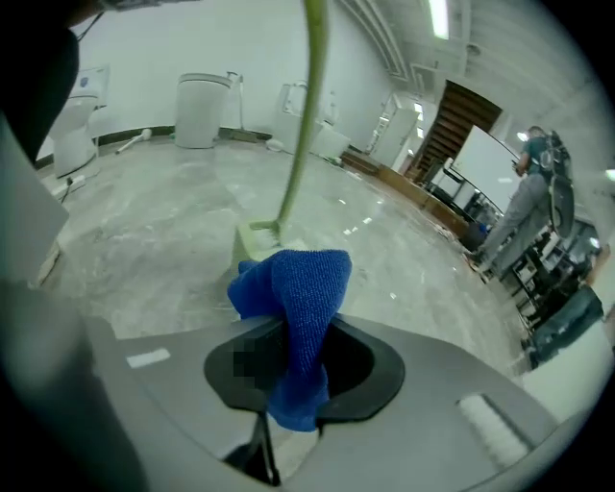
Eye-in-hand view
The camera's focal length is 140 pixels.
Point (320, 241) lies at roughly 40.3 cm from the camera.
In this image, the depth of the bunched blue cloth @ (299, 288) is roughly 8.6 cm.
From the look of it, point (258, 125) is 152.9 cm from the camera.
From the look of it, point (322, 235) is 43.0 cm from the camera.
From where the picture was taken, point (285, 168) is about 86.7 cm away.
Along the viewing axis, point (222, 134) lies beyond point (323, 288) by 112.7 cm.
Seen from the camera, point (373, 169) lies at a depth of 248.0 cm.
